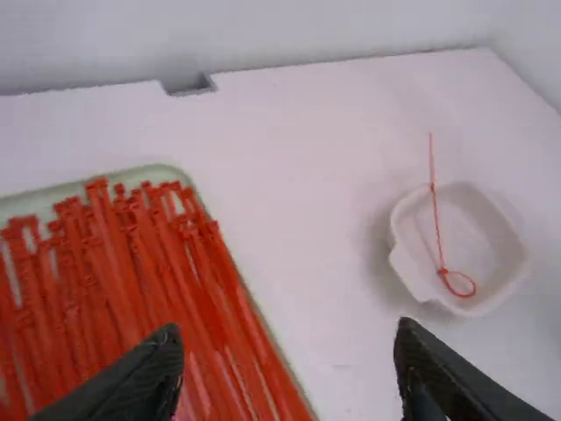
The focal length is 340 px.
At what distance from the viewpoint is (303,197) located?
393 millimetres

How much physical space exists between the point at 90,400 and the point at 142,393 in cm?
1.4

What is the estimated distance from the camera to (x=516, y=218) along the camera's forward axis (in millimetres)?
509

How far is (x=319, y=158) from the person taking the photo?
1.429ft

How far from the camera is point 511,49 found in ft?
2.708

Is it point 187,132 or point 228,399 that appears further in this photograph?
point 187,132

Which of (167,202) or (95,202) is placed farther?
(167,202)

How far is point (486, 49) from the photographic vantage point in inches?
32.84

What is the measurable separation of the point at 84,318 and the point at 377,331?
25.6cm

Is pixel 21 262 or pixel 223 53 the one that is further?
pixel 223 53

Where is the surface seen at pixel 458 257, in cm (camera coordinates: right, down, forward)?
(21.0, 5.4, 42.1)

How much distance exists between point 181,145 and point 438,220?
0.331 meters

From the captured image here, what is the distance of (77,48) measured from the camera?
355mm

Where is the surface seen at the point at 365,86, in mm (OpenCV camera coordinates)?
(128, -210, 562)

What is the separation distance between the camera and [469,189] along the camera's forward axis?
45.0cm

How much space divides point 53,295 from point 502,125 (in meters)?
0.745

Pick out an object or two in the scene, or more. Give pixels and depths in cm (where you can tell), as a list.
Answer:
- fastened cable tie [436,228]
- loose ties [115,264]
- dish [513,254]: 42.7 cm
- tray [132,174]: 32.9 cm

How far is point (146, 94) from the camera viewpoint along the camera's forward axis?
396 mm
